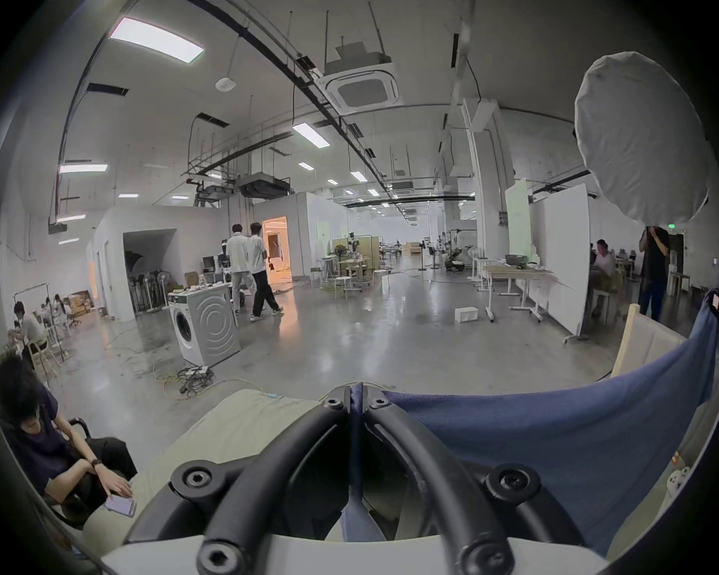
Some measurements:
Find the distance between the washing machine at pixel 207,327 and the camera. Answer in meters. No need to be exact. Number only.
2.0

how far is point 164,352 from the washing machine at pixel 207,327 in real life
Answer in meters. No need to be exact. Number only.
1.3

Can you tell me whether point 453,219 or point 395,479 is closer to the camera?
point 395,479

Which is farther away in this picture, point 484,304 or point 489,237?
point 489,237

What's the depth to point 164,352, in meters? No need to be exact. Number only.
2.3

